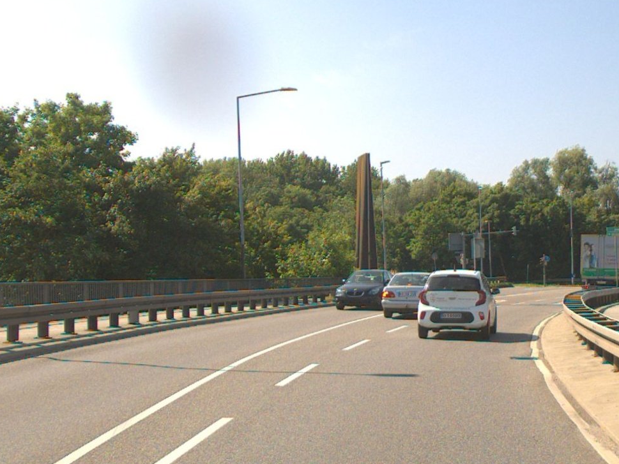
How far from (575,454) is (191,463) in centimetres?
320

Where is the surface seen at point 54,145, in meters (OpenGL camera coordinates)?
(-11.11, 3.60, -46.16)

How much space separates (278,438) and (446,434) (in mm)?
1611

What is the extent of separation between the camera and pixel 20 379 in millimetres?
14701

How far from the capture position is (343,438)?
972cm

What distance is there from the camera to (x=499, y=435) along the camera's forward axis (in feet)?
31.8

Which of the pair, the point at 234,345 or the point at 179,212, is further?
the point at 179,212

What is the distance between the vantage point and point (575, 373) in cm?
1453

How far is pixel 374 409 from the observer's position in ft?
37.4

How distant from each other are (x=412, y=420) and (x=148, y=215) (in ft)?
113

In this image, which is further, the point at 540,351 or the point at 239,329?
the point at 239,329

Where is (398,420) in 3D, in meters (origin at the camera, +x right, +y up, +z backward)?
(0.93, -1.88, -10.68)

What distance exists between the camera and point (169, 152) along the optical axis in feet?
155

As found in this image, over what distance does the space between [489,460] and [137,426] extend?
3701 mm

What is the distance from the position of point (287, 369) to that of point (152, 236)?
29.5 meters

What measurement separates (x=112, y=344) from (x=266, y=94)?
24153 millimetres

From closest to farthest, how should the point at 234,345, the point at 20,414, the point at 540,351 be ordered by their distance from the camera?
the point at 20,414 < the point at 540,351 < the point at 234,345

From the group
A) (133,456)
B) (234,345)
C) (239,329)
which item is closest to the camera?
(133,456)

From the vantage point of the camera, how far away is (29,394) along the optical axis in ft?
42.5

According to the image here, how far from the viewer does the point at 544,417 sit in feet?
35.3

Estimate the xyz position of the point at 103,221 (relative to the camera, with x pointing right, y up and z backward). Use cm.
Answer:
(-839, 41, -4275)

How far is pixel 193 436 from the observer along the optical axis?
964 cm

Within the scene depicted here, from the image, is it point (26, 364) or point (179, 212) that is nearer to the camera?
point (26, 364)
